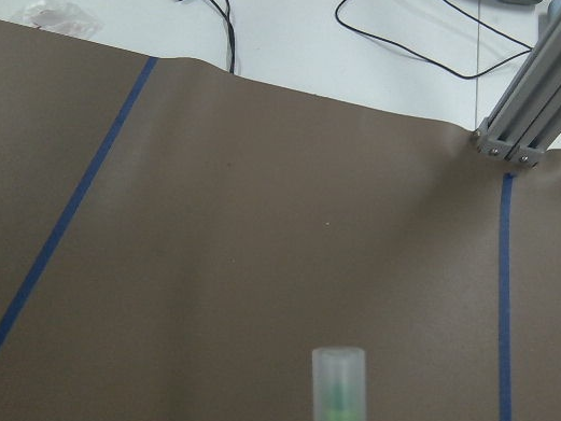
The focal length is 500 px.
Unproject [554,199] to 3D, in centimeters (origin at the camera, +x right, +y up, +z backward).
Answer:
(28.1, 1.1, -50.0)

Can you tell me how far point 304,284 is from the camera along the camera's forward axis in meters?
0.437

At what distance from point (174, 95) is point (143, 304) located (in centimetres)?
22.8

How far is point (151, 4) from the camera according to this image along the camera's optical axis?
760 mm

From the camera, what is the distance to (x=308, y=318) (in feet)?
1.385

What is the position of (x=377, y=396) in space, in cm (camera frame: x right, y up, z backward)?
(7.6, -14.7, -39.4)

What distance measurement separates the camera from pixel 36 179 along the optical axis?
0.471 meters

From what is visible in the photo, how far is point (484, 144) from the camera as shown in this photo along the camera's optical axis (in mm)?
507

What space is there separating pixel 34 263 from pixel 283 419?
0.795 feet

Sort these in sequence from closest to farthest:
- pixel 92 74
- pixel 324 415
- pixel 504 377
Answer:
1. pixel 324 415
2. pixel 504 377
3. pixel 92 74

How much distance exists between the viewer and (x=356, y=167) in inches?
19.82

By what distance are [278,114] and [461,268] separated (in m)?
0.242

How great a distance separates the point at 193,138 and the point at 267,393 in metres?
0.256

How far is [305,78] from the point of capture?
71.1 centimetres

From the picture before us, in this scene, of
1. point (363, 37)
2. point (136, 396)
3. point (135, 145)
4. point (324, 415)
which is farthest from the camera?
point (363, 37)

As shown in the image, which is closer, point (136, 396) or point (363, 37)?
point (136, 396)

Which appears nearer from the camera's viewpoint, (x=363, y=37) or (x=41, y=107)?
(x=41, y=107)

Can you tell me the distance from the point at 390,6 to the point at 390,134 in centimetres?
38.0

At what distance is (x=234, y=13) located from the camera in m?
0.767

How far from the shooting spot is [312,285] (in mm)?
437

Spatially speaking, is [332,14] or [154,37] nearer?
[154,37]

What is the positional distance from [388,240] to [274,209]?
0.111 meters

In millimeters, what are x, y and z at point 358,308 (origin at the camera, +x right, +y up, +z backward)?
(67, -84, -429)
